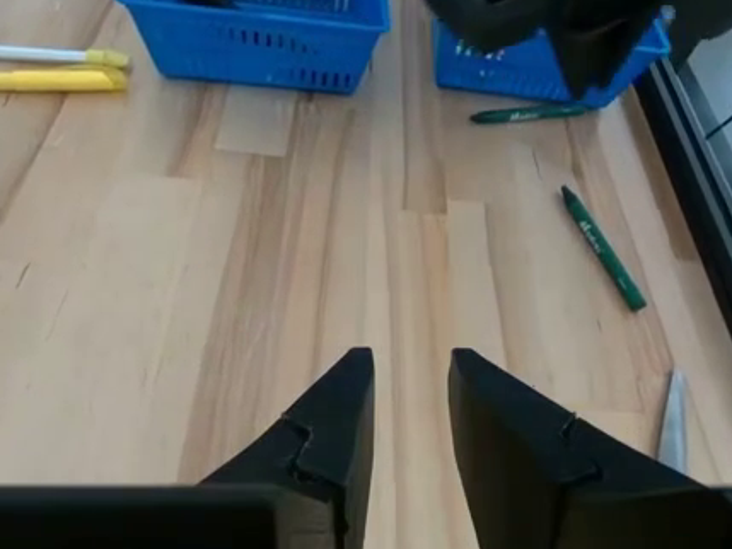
**Question:** Given 50 cm, is the surface at (x=176, y=227) nearer the camera than that?
**Answer:** yes

**Question:** what depth is the surface at (x=50, y=258) at
Roughly is fine.
**Answer:** about 27 cm

**Question:** How far away does the surface at (x=487, y=26) sit from the point where this was shot? Roughly is fine.
**Answer:** about 21 cm

**Question:** The surface at (x=33, y=355) is how far from the camera? Roughly is fine.
**Answer:** about 24 cm

**Question:** what depth is the surface at (x=420, y=150) at
Roughly is fine.
**Answer:** about 35 cm

**Question:** What's the camera depth reading for the surface at (x=26, y=231)? Roughly is fine.
**Answer:** about 27 cm

